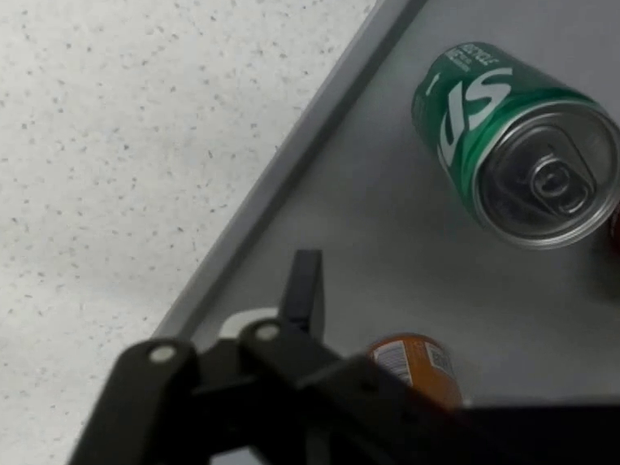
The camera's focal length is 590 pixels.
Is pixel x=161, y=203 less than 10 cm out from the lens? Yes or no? No.
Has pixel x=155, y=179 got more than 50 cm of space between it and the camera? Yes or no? No.
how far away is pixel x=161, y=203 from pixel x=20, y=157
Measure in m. Close to 0.067 m.
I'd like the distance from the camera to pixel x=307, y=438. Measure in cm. I'd say 10.0 cm.
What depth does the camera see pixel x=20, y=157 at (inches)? About 11.7 in.
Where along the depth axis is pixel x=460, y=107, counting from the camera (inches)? Estimated at 8.3 in.
